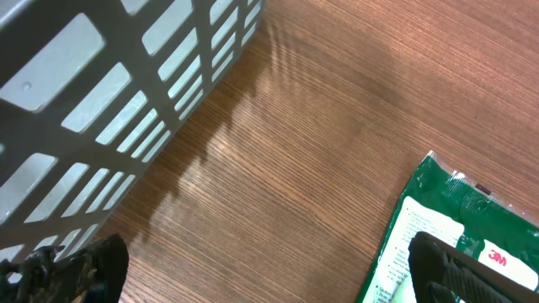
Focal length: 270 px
(1) How far left or right should I steer the arm to line up with the grey basket @ 87,87?
A) right by 60 mm B) left by 60 mm
Solution: B) left by 60 mm
(2) In this picture, the green packet @ 448,207 is left of the gripper or right?
A) right B) left
Solution: A) right
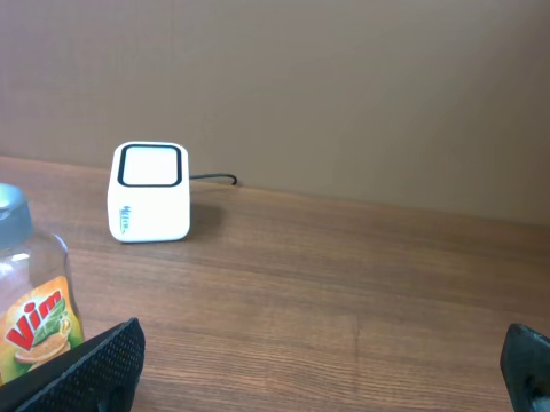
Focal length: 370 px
(3) How far left or right should I steer the arm to line up with the bottle @ 20,314?
A) right by 163 mm B) left by 163 mm
Solution: B) left by 163 mm
